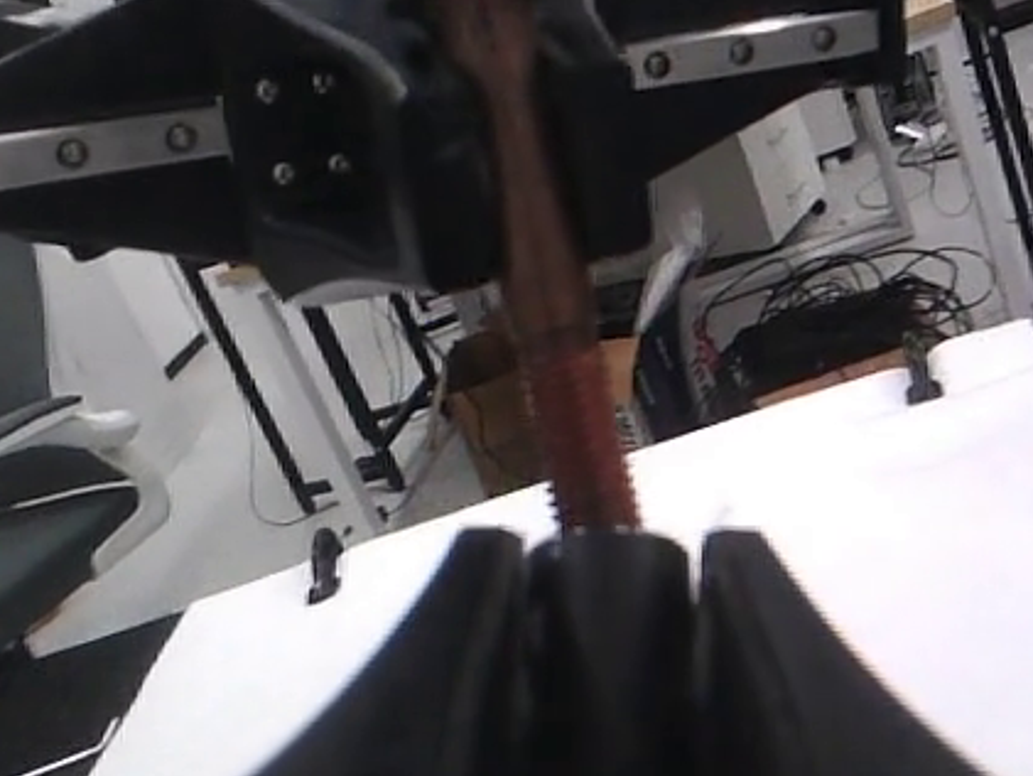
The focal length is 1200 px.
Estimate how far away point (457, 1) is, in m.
0.127
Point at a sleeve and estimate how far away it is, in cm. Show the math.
Pixel: (612, 737)
Edges: (528, 724), (695, 724)
Span in pixels = 695 − 528 = 167 px
True span ≈ 1.5 cm
Distance = focal length × true span / span in pixels = 1200 × 1.5 / 167 = 10.8 cm
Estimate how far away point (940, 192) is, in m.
3.308
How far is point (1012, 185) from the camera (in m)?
2.214
